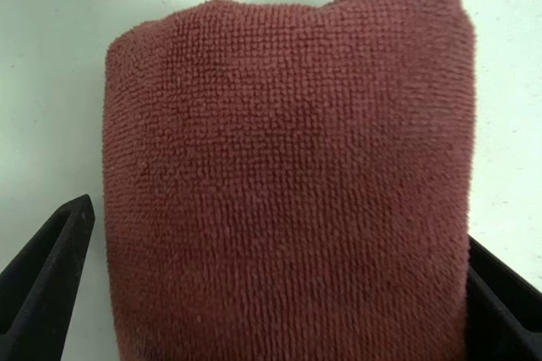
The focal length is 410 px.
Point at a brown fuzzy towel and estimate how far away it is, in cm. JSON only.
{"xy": [289, 119], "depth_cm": 7.8}
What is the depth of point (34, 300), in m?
0.081
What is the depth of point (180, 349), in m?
0.089
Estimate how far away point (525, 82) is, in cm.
12.8
